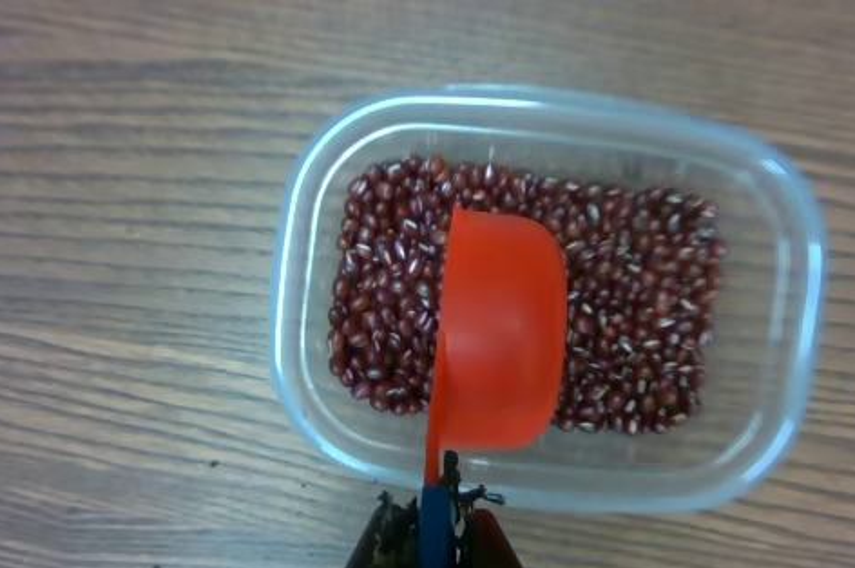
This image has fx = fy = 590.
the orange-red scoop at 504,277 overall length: 6 centimeters
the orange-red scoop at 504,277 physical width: 3 centimeters
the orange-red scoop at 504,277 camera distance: 13 centimeters
